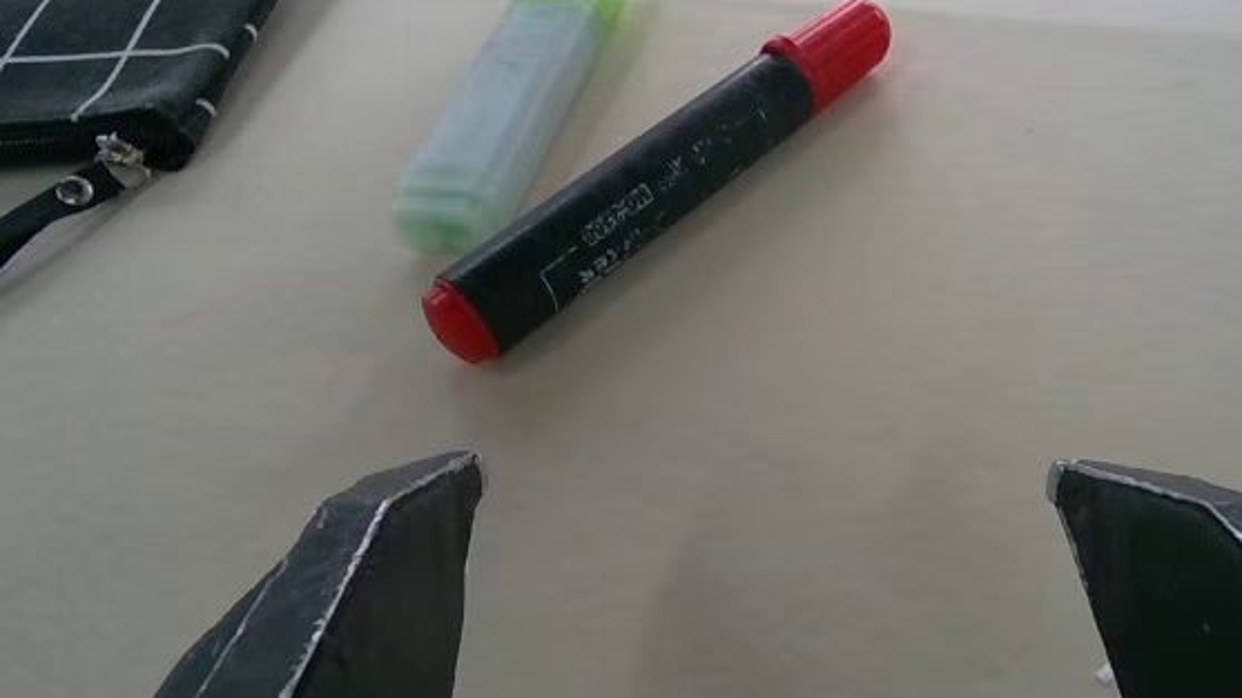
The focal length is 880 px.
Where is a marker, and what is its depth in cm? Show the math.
Location: (647, 188)
Edge pixels: (633, 139), (688, 212)
Size in pixels = sqrt((688 - 633)^2 + (212 - 139)^2) = 91 px
Physical size: about 1.8 cm
Distance from the camera = focal length * physical size / size in pixels = 880 * 1.8 / 91 = 17.4 cm
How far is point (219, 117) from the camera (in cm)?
23.6
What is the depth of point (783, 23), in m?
0.216
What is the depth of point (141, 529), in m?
0.152
